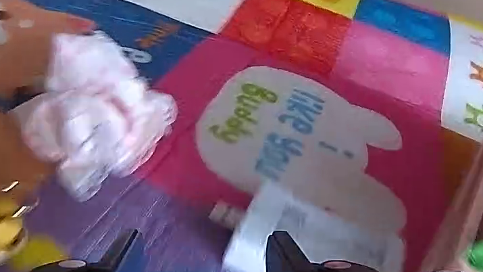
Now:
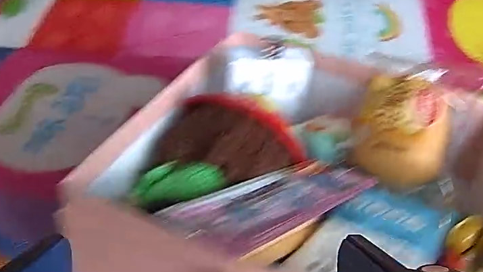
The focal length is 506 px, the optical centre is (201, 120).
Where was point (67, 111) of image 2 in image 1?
[298, 131]
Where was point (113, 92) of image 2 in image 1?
[341, 120]
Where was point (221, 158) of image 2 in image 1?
out of view
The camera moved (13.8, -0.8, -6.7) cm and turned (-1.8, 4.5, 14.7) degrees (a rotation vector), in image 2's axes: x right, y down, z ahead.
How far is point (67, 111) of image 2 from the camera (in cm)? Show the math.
In image 1: (298, 131)
Lens distortion: small
Without the rotation = (298, 131) rotated by (1.8, -4.5, -14.7) degrees = (255, 96)
Shift in x = 255 − 67 = 188 px
Pixels from centre = 255 − 201 = 54 px
Depth = (focal length × move right − pixels from centre × move ahead) / shift = (506 × 13.8 − 54 × (-6.7)) / 188 = (6982.8 − (-361.8)) / 188 = 7344.6 / 188 = 39.1 cm
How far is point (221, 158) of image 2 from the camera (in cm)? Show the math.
In image 1: out of view, so can't triangulate
Depth ≈ 25.5 cm
